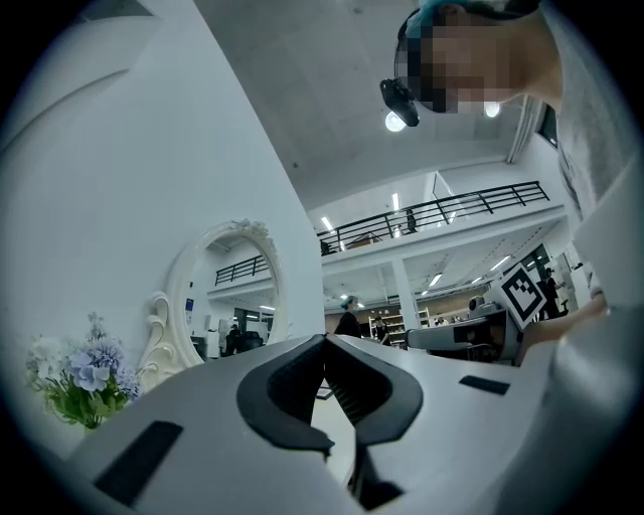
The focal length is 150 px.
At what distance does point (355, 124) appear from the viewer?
10.064 feet

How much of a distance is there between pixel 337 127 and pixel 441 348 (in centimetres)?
461.0

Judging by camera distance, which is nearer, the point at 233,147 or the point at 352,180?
the point at 233,147

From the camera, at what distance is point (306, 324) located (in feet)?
3.038

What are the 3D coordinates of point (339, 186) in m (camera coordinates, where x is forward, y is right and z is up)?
(4.429, 0.536, 2.233)

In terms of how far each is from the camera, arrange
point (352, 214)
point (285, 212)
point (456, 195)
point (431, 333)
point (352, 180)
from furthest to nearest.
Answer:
point (352, 214) → point (352, 180) → point (456, 195) → point (285, 212) → point (431, 333)

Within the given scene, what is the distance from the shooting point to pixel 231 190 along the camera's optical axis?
0.614 m

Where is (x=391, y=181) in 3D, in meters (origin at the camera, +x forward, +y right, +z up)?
(4.084, 2.105, 2.337)

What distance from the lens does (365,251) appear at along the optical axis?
125.14 inches

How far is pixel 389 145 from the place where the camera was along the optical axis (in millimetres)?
3372

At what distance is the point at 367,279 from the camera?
12.212 feet

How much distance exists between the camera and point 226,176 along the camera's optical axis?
594 millimetres

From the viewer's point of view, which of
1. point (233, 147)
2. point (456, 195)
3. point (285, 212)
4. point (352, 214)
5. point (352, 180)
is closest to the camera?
point (233, 147)

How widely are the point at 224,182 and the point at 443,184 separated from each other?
17.192 feet

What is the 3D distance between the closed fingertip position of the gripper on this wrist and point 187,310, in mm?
510

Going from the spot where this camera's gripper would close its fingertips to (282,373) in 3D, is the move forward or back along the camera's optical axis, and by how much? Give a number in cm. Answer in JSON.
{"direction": "back", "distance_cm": 4.8}

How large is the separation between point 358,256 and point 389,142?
3269mm

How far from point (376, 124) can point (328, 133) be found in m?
1.274

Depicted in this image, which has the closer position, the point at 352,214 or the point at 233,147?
the point at 233,147

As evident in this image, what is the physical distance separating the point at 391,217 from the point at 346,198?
1.669m

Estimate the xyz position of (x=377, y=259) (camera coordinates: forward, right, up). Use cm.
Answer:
(307.2, 116.1, -0.8)

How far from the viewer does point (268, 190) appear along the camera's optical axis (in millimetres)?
917

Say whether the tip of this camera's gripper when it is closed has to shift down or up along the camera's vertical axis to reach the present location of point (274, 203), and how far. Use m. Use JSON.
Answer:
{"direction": "up", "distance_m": 0.418}

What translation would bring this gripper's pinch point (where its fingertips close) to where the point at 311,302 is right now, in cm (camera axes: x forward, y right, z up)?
(97.6, -8.7, -26.7)

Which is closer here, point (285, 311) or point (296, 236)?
point (285, 311)

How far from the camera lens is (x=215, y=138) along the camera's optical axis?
1.777 ft

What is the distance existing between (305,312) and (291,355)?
93.5 cm
